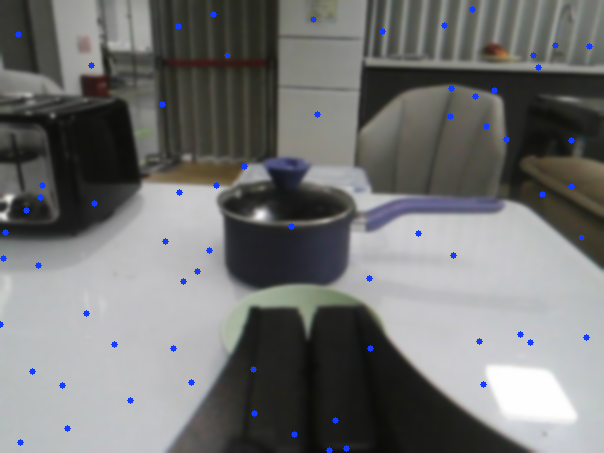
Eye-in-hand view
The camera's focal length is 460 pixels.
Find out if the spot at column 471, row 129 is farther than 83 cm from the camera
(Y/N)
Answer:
Y
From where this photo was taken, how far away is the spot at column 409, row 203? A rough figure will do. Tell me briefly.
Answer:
Around 63 cm.
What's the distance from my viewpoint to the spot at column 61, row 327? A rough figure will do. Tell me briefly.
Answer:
49 cm, roughly.
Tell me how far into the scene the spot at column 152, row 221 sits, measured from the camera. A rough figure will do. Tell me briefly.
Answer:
Roughly 80 cm.
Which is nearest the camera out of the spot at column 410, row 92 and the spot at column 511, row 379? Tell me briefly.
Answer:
The spot at column 511, row 379, by the look of it.
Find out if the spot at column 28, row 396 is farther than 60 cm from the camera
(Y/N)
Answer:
N
